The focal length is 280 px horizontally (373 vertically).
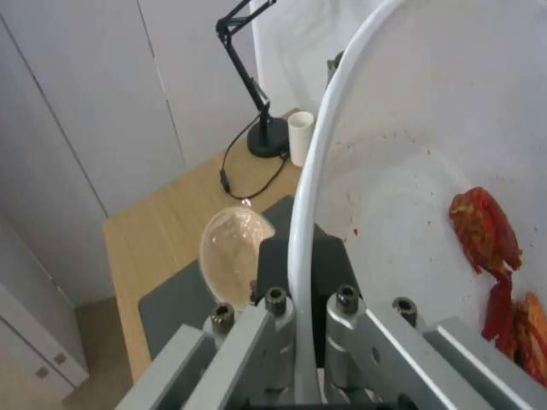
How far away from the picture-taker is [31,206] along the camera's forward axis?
1114 millimetres

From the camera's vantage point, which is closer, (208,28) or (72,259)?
(208,28)

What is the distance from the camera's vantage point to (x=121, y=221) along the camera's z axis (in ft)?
2.372

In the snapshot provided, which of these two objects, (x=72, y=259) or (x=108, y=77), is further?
(x=72, y=259)

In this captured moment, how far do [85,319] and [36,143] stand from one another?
0.736 m

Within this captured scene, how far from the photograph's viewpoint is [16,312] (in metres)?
0.986

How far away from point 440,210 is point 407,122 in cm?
5.6

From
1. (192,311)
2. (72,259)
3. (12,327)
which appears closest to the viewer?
(192,311)

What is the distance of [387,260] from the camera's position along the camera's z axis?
0.597 feet

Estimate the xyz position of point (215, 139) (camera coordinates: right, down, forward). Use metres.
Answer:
(-0.284, -0.246, 1.319)

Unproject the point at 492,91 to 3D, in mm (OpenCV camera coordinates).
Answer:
(143, -57, 178)

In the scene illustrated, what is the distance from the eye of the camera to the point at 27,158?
3.399 feet

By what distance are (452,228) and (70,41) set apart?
119.7cm

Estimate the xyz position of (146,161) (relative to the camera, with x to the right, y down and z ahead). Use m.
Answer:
(-0.573, -0.156, 1.232)

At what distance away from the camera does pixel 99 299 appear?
4.794ft

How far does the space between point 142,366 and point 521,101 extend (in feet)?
1.862

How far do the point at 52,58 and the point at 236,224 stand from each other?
867 mm

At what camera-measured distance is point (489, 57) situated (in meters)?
0.170

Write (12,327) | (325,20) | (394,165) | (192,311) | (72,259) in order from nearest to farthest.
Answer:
(394,165)
(192,311)
(325,20)
(12,327)
(72,259)

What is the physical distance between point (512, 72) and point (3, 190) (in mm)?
1480

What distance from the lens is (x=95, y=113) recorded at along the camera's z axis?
3.493 ft

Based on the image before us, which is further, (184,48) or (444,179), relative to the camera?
(184,48)

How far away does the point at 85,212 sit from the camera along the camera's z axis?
1222 millimetres
